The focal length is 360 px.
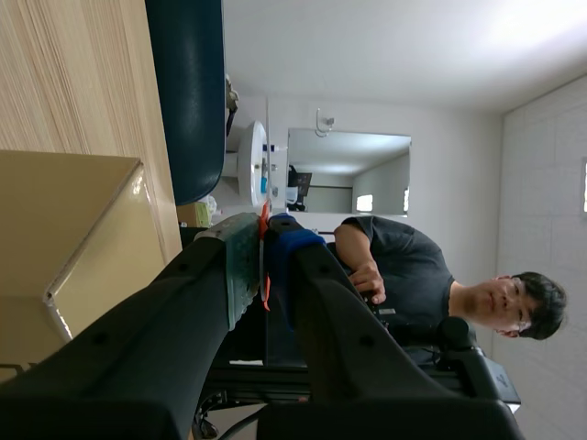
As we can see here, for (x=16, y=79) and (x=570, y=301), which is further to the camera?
(x=570, y=301)

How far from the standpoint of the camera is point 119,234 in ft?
0.544

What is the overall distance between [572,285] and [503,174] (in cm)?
92.0

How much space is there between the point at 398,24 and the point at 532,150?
136.5 centimetres

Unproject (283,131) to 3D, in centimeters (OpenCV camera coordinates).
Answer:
(-11.1, -63.0, 261.9)

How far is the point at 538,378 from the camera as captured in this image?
7.167 feet

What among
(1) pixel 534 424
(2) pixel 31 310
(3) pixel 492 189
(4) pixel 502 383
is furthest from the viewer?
(3) pixel 492 189

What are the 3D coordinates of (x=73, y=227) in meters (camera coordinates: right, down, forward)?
(-0.092, 0.004, 0.144)

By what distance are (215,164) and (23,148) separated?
388 millimetres

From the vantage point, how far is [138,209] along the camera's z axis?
0.607 ft

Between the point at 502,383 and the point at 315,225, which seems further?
the point at 315,225

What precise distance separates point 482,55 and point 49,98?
2100mm

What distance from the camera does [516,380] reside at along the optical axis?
2351 mm

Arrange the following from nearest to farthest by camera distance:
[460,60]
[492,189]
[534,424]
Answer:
[460,60] < [534,424] < [492,189]

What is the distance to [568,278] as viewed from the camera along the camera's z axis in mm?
2027

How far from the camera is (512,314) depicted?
98.3 cm

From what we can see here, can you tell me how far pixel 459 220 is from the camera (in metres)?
2.635

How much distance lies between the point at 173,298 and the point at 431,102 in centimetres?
274.6

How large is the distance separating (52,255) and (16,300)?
0.066ft

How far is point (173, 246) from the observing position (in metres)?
0.594

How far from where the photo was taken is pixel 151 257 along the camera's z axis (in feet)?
0.677

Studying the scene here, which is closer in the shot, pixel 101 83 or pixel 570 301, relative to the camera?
pixel 101 83

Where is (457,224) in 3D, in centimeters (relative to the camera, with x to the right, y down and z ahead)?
(116.7, 4.6, 263.5)
